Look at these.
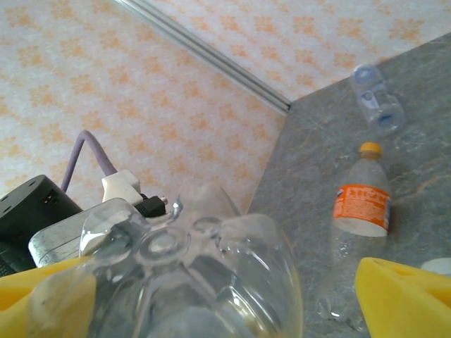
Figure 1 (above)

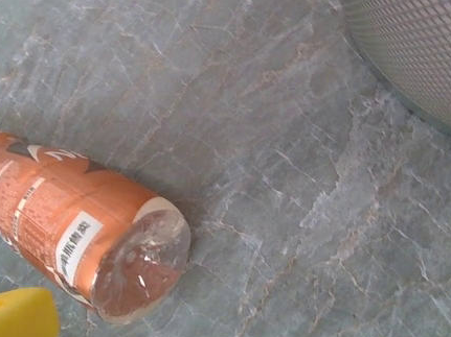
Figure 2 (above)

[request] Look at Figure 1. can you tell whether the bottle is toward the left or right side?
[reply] right
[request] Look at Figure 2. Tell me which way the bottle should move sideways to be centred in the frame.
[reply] right
